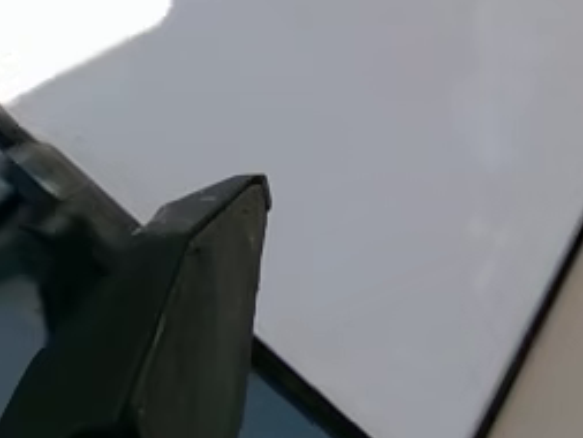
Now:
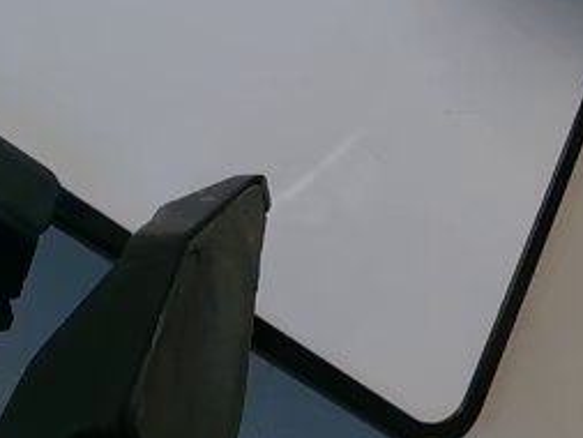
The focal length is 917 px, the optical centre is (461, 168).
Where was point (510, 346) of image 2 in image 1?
[498, 427]
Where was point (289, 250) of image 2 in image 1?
[316, 316]
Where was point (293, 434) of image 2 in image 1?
out of view
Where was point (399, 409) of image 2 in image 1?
out of view
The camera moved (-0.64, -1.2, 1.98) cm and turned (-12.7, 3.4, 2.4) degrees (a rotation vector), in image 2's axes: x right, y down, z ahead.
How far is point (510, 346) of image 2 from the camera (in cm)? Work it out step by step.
Same point in image 1: (498, 427)
Lens distortion: small
Corrected for the turn = (498, 427) rotated by (12.7, -3.4, -2.4) degrees = (449, 217)
Shift in y = 217 - 346 = -129 px
Pixels from centre = 217 - 168 = 49 px
Depth = (focal length × move down - pixels from centre × move ahead) / shift = (917 × (-1.2) - 49 × 1.98) / (-129) = (-1100.4 - 97.02) / (-129) = -1197.42 / (-129) = 9.3 cm
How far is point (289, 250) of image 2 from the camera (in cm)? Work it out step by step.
Same point in image 1: (316, 316)
Lens distortion: small
Corrected for the turn = (316, 316) rotated by (12.7, -3.4, -2.4) degrees = (264, 119)
Shift in y = 119 - 250 = -131 px
Pixels from centre = 119 - 168 = -49 px
Depth = (focal length × move down - pixels from centre × move ahead) / shift = (917 × (-1.2) - (-49) × 1.98) / (-131) = (-1100.4 - (-97.02)) / (-131) = -1003.38 / (-131) = 7.7 cm
